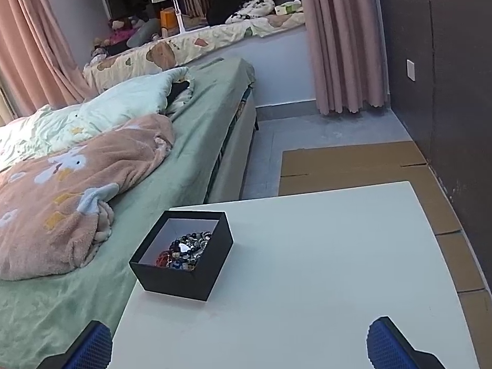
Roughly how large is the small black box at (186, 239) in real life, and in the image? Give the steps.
Physical size ≈ 13.5 cm
Edges: (162, 293), (200, 211)
Size in the image = √((200 - 162)² + (293 - 211)²) = 90 px
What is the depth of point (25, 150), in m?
1.182
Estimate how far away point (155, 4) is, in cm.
221.7
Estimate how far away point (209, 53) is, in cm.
175.8
